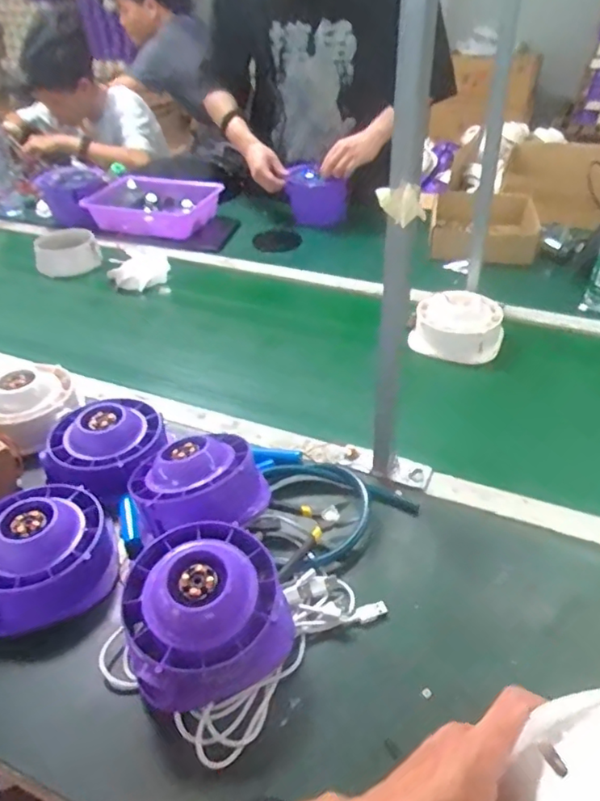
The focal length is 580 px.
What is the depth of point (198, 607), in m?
0.458
